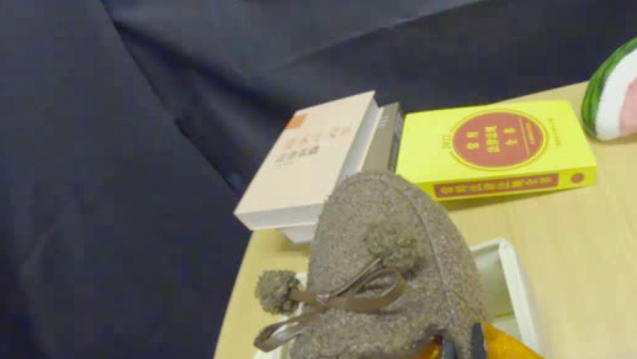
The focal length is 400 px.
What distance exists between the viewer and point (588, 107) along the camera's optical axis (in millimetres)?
467

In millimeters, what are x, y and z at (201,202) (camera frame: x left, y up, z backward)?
(309, -70, -991)

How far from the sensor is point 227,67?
0.880 m

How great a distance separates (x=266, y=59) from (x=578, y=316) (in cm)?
79.8

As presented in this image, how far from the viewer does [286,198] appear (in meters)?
0.548

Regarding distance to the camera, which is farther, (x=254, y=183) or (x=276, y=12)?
(x=276, y=12)

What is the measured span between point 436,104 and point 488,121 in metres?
0.310

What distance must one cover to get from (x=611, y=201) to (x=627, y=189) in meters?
0.033

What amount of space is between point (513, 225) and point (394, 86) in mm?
474

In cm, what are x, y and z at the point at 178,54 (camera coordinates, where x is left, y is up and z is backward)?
(37.0, 31.8, -88.2)

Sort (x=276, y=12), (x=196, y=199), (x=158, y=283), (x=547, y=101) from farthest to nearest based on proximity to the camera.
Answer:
(x=196, y=199), (x=158, y=283), (x=276, y=12), (x=547, y=101)

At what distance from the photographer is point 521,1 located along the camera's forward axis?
0.618 m

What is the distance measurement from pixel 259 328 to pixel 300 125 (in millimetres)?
400

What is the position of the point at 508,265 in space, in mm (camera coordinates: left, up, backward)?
(-129, -73, -253)

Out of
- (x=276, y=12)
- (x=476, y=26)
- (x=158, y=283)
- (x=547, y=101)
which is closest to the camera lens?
(x=547, y=101)

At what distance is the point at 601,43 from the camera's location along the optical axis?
61.7cm

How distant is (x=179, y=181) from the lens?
0.948 metres

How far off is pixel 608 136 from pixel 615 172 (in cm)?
7.1

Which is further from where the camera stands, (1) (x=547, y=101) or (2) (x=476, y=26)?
(2) (x=476, y=26)

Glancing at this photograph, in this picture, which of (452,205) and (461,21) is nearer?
(452,205)

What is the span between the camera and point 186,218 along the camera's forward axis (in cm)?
95.8

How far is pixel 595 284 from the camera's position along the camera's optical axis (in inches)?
13.37

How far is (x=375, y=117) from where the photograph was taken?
0.643m
